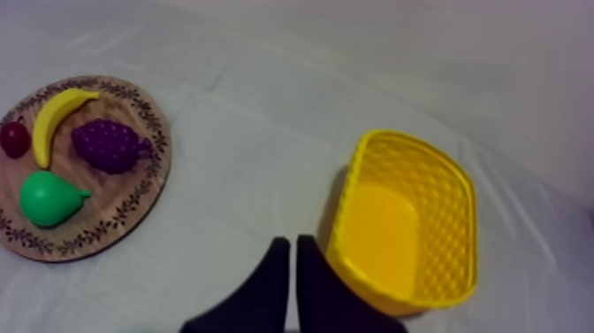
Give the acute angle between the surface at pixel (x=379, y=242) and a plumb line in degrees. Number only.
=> 89
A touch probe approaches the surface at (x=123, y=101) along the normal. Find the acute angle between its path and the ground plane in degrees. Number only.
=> 82
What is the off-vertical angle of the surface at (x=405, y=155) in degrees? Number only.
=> 4
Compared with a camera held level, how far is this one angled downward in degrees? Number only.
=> 53
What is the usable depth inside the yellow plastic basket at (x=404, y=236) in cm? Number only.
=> 10.4
